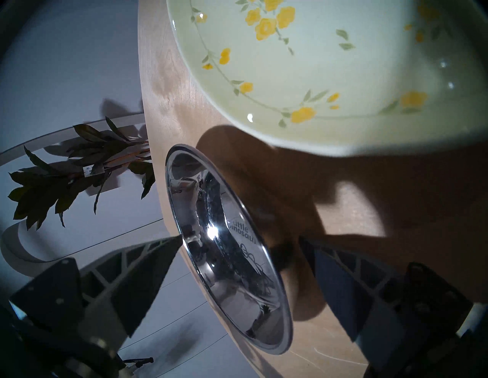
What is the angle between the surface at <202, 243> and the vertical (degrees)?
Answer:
Around 44°
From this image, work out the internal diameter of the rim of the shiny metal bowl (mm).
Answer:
Around 177 millimetres
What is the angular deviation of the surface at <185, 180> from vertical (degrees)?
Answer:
Around 29°
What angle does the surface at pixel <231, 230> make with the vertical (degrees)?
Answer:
Around 88°
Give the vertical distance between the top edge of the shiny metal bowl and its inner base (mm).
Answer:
Around 35 millimetres
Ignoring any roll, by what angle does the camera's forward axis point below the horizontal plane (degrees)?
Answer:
Around 32°
